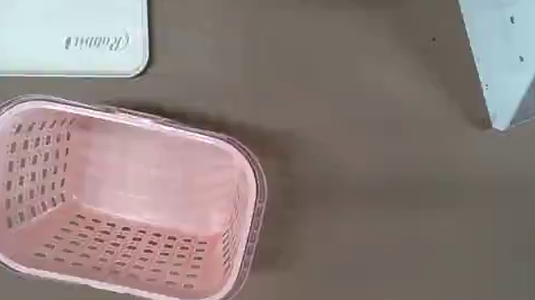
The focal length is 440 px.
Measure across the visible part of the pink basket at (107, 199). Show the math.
Physical size ≈ 20.1 cm
Opposite edges: (99, 288), (135, 112)
Size in pixels = √((135 − 99)² + (288 − 112)²) = 180 px
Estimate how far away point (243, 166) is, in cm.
45.3
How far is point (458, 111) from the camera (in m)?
0.606
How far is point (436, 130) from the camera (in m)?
0.612
